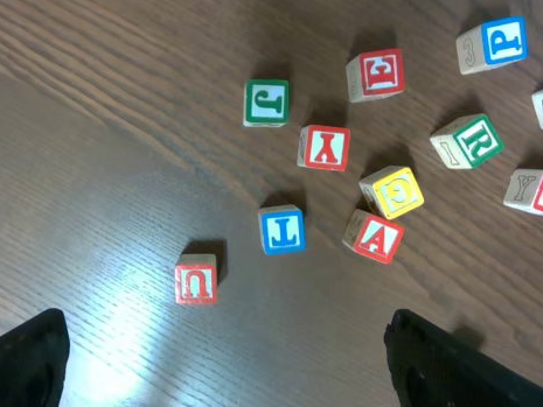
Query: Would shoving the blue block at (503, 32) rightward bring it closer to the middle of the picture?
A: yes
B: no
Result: B
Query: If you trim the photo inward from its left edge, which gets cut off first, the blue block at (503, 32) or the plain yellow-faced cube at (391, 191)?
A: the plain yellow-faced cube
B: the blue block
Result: A
